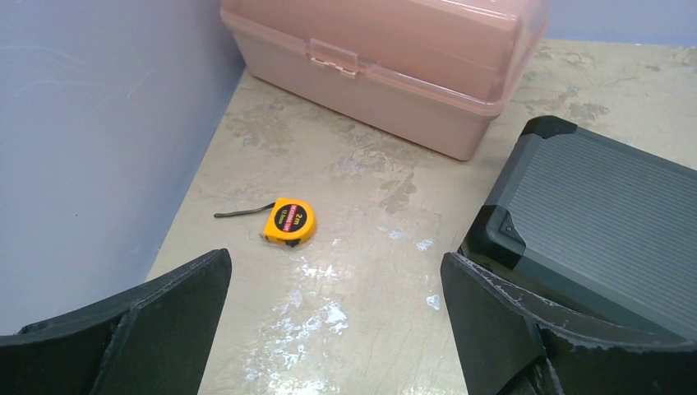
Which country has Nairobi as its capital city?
Nairobi is the capital of Kenya.
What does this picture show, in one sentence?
Between two dark gripper fingers, a small yellow tape measure lies on a worn beige surface, with a pink lidded box behind it and a dark ridged case to the right.
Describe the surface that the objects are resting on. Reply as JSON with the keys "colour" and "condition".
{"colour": "beige", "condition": "worn and blotchy"}
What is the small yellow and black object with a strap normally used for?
It is normally used for measuring lengths.
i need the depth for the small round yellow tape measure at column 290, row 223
about 42.8 cm
